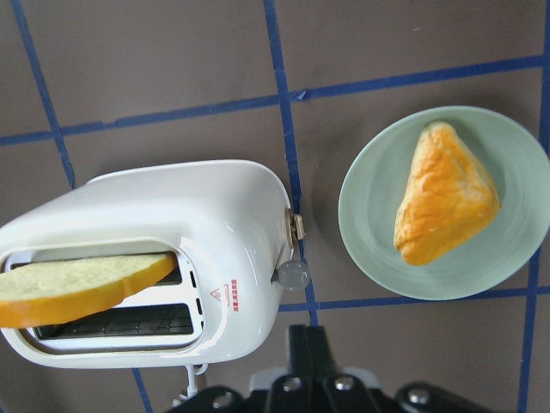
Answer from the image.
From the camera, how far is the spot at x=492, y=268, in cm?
Approx. 40.2 cm
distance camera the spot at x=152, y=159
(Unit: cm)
Approx. 42.1 cm
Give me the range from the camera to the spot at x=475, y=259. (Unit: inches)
Approx. 16.1 in
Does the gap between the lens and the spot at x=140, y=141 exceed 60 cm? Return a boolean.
False
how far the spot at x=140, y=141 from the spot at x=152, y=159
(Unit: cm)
Approx. 2.2 cm
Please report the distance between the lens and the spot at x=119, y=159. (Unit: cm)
Approx. 42.6 cm
